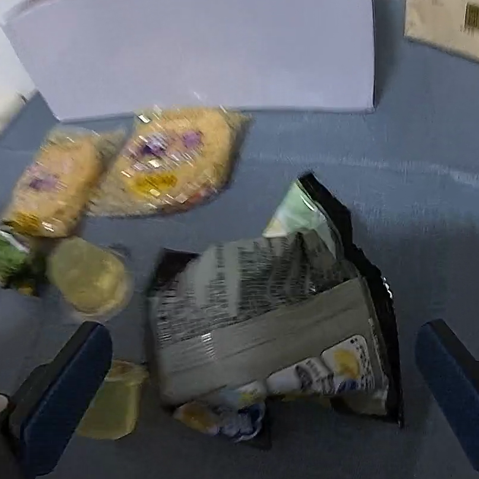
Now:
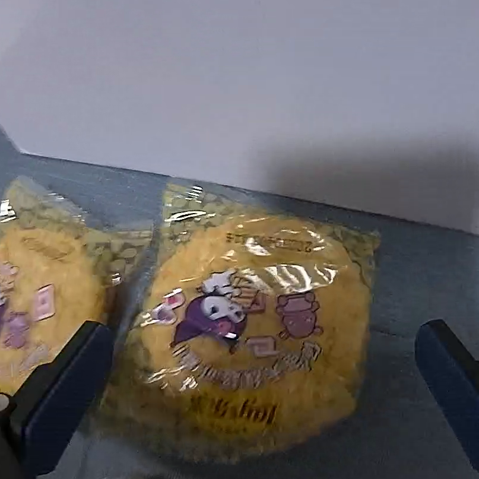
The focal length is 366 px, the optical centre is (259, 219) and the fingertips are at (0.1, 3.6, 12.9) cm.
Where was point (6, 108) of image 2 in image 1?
[53, 92]
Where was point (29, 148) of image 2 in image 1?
[63, 115]
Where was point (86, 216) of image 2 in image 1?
[94, 132]
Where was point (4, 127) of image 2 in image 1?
[49, 102]
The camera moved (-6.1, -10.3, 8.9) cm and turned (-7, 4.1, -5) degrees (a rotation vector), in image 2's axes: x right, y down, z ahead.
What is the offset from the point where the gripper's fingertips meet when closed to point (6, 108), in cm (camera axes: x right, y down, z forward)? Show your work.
In image 1: (53, 92)
Lens distortion: too large to triangulate
Depth ≈ 13.8 cm
Right of the camera ≈ -12.1 cm
Down from the camera ≈ -5.3 cm
Offset = (right, down, depth) − fingertips = (-12.1, -5.3, 13.8) − (0.1, 3.6, 12.9) = (-12.2, -8.9, 0.9) cm
Is that point where the fingertips would close? no
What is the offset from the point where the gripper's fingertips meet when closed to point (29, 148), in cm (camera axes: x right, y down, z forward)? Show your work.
In image 1: (63, 115)
Lens distortion: too large to triangulate
Depth ≈ 16.8 cm
Right of the camera ≈ -12.6 cm
Down from the camera ≈ -3.9 cm
Offset = (right, down, depth) − fingertips = (-12.6, -3.9, 16.8) − (0.1, 3.6, 12.9) = (-12.7, -7.5, 3.9) cm
Is that point where the fingertips would close? no
